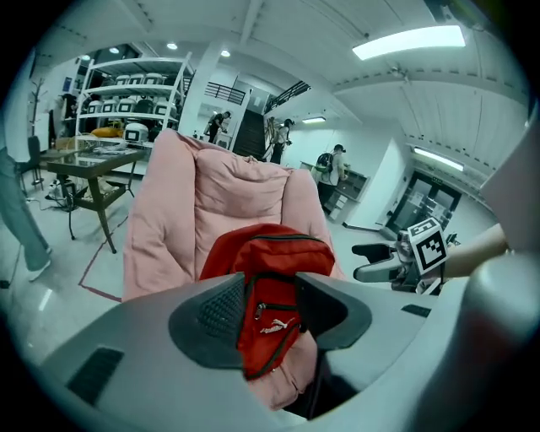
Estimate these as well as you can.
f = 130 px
Operator: Find a backpack. Give the pixel, then the depth in feet. Answer null if you can't see it.
Robot: (274, 254), 0.8 feet
